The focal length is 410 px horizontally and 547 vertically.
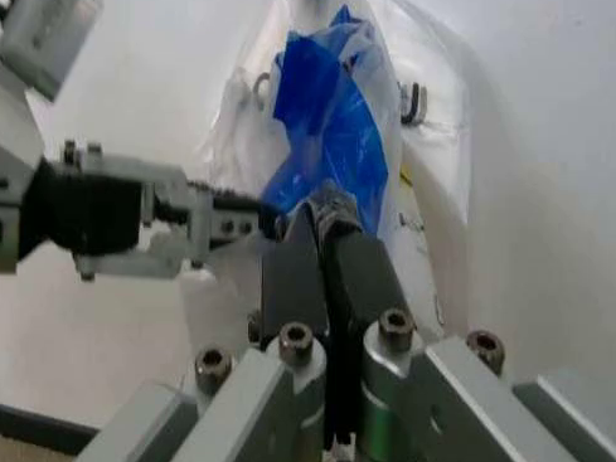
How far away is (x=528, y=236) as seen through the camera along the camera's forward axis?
0.417 metres

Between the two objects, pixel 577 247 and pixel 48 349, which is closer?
pixel 577 247

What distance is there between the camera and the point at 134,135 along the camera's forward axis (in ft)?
1.689

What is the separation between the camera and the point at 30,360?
0.644 m

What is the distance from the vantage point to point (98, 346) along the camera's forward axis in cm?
59.3

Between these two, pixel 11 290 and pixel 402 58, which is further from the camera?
pixel 11 290

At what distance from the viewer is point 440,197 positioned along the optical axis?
36.4 cm

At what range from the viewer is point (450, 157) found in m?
0.365

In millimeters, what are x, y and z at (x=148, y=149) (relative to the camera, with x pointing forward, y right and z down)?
(513, -207, -79)

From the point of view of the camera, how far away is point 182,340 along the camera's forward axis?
54.7 centimetres

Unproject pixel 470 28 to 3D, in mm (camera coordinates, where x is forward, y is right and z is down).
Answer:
(399, 153, -144)

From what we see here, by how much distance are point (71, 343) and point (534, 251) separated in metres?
0.631

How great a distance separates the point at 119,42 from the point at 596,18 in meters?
0.508

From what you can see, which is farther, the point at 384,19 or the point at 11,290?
the point at 11,290

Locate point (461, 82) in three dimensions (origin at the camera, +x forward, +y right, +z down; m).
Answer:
(0.381, 0.138, -0.101)

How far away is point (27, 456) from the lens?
27.02 inches

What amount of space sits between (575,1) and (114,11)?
49.6cm

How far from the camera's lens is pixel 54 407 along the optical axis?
2.117 ft

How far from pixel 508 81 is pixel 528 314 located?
17.4 centimetres

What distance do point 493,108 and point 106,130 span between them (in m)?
0.462

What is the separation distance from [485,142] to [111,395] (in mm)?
569
